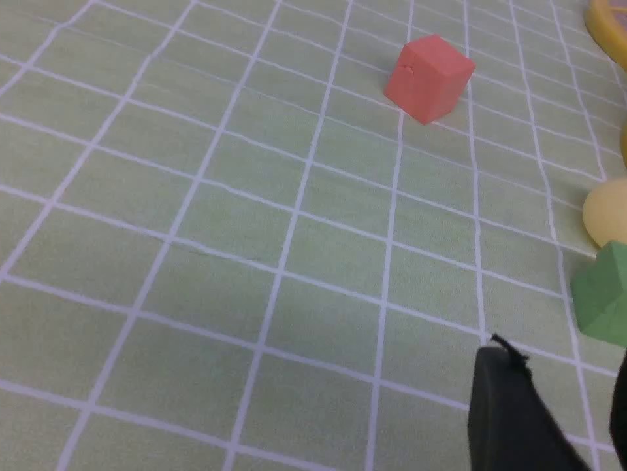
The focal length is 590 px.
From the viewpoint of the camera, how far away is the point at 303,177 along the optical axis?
301 mm

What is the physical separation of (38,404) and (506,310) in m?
0.201

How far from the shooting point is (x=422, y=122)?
1.201ft

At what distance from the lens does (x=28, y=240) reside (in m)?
0.231

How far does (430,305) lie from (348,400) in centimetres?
6.8

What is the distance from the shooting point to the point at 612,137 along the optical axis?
43.1cm

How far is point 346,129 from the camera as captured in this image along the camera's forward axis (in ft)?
1.112

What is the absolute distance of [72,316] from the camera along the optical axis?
0.216 m

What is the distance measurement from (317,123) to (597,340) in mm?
185

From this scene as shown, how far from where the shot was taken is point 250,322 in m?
0.234

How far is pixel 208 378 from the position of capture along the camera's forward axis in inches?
8.40

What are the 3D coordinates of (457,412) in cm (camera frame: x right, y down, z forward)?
(5.8, 7.1, 23.3)

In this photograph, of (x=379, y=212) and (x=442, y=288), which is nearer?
(x=442, y=288)

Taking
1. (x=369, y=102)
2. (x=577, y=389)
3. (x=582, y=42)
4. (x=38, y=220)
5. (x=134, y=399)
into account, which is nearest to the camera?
(x=134, y=399)

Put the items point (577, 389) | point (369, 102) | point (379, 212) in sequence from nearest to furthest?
point (577, 389)
point (379, 212)
point (369, 102)

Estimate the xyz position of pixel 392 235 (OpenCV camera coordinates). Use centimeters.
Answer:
(3.9, 0.0, 29.2)

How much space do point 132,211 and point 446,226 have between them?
0.513 ft

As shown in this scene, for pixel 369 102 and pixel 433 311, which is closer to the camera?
pixel 433 311

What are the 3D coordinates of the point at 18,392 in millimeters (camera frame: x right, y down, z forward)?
(-94, 50, 193)

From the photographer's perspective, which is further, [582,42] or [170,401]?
[582,42]

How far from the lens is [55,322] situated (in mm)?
212

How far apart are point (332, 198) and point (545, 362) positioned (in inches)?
5.00

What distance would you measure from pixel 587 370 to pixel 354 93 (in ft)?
0.678
